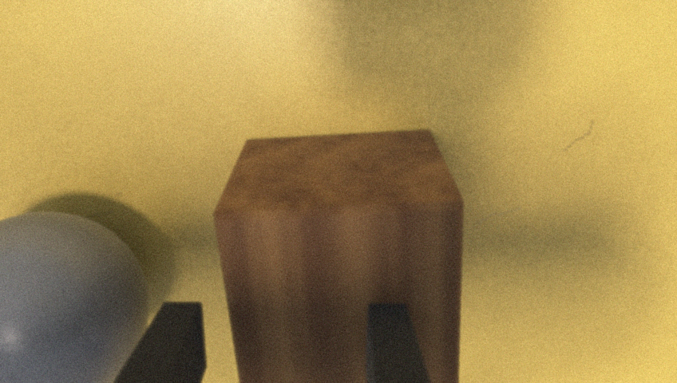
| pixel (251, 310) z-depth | 0.103 meters |
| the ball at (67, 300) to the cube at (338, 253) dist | 0.053 meters |
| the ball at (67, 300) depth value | 0.110 meters |
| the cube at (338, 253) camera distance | 0.099 meters |
